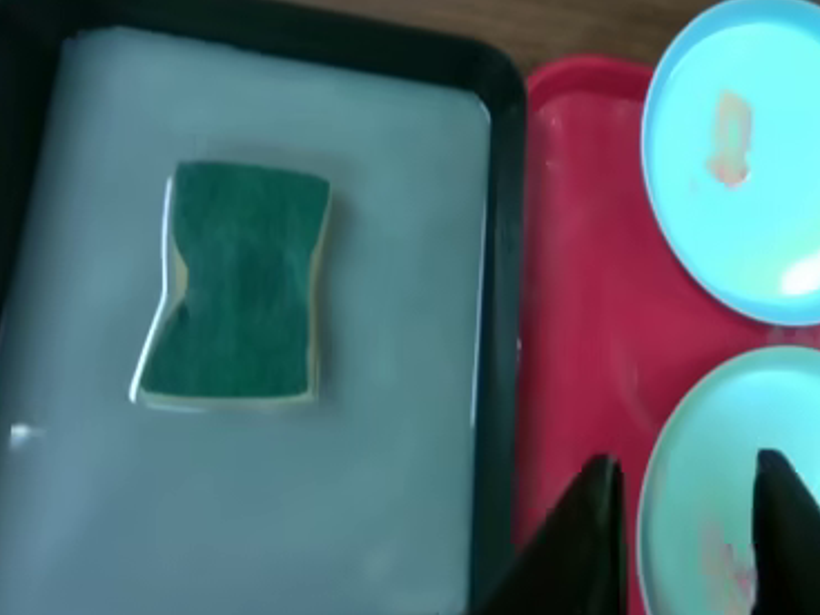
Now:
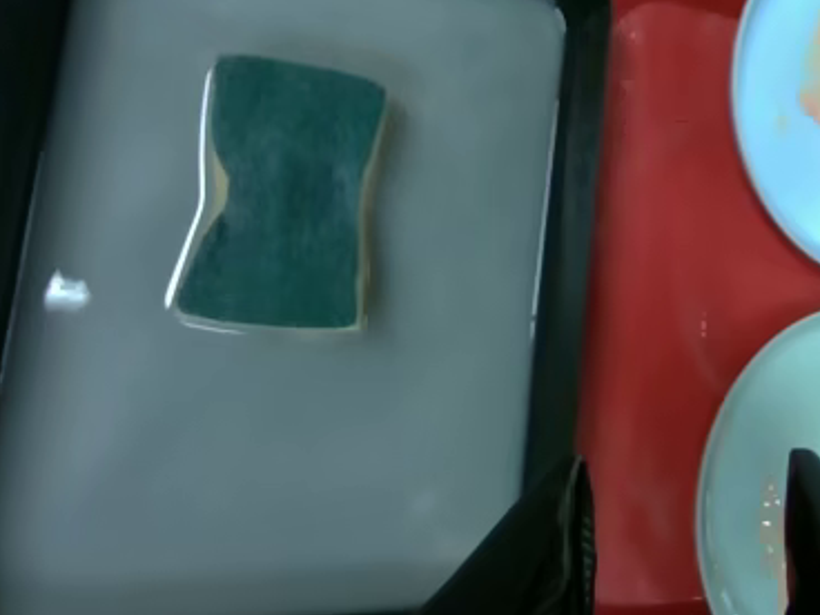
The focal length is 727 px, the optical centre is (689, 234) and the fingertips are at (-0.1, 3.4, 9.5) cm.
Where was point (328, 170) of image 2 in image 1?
[279, 255]
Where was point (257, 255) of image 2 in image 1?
[215, 335]
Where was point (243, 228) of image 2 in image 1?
[202, 312]
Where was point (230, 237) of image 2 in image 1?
[190, 321]
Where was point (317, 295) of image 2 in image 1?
[271, 367]
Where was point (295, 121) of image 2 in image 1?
[248, 215]
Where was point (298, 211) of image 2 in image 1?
[252, 293]
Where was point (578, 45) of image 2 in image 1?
[500, 133]
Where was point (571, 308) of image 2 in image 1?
[507, 366]
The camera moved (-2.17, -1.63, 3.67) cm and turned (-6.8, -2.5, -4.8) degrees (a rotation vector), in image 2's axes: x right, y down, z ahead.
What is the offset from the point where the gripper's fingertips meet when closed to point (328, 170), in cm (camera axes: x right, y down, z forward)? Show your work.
Match in image 1: (279, 255)
Lens distortion: small
Without the rotation = (279, 255) rotated by (6.8, 2.5, 4.8) degrees = (321, 137)
Parallax in y = 137 - 170 = -33 px
Pixels from centre = 137 - 234 = -97 px
Depth = (focal length × move down - pixels from centre × move ahead) / parallax = (727 × (-1.63) - (-97) × 3.67) / (-33) = (-1185.01 - (-355.99)) / (-33) = -829.02 / (-33) = 25.1 cm
Right of the camera ≈ -12.6 cm
Down from the camera ≈ -2.3 cm
Offset = (right, down, depth) - fingertips = (-12.6, -2.3, 25.1) - (-0.1, 3.4, 9.5) = (-12.5, -5.7, 15.6) cm
Is that point where the fingertips would close? no
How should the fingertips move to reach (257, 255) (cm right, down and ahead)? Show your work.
Match in image 1: (215, 335)
Lens distortion: small
Without the rotation = (215, 335) rotated by (6.8, 2.5, 4.8) degrees = (259, 209)
Parallax in y = 209 - 255 = -46 px
Pixels from centre = 209 - 234 = -25 px
Depth = (focal length × move down - pixels from centre × move ahead) / parallax = (727 × (-1.63) - (-25) × 3.67) / (-46) = (-1185.01 - (-91.75)) / (-46) = -1093.26 / (-46) = 23.8 cm
Right of the camera ≈ -14.3 cm
Down from the camera ≈ 0.7 cm
Offset = (right, down, depth) - fingertips = (-14.3, 0.7, 23.8) - (-0.1, 3.4, 9.5) = (-14.2, -2.7, 14.3) cm
Is that point where the fingertips would close? no
